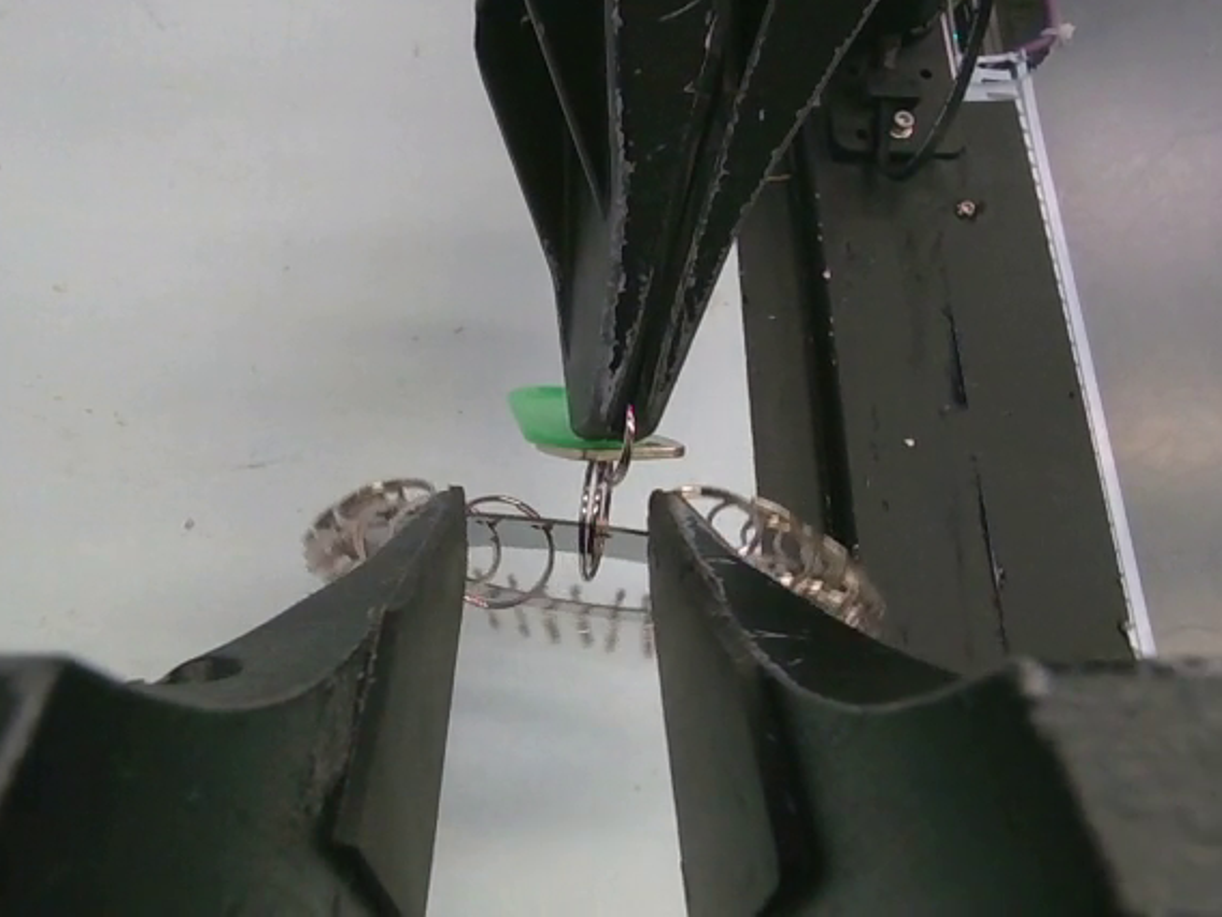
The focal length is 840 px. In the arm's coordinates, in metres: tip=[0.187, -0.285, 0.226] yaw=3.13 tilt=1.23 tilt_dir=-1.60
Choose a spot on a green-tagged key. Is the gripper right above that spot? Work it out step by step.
Green-tagged key: at (541, 405)
Spot straight below the gripper: (542, 625)
Offset right in the picture: about -0.002 m
Offset up in the picture: about 0.018 m
Picture right, in the arm's axes = (cos(yaw), sin(yaw)) = (cos(3.13), sin(3.13)) = (-1.000, 0.012)
Picture up, in the arm's axes = (-sin(yaw), cos(yaw)) = (-0.012, -1.000)
Move = offset right * picture right + offset up * picture up = -0.002 * (-1.000, 0.012) + 0.018 * (-0.012, -1.000) = (0.002, -0.018) m
New position = tip + move = (0.187, -0.285) + (0.002, -0.018) = (0.189, -0.303) m
Distance to move = sqrt(0.002^2 + (-0.018)^2) = 0.018 m
Lined up (within 0.02 m)? 0.018 < 0.02, so yes
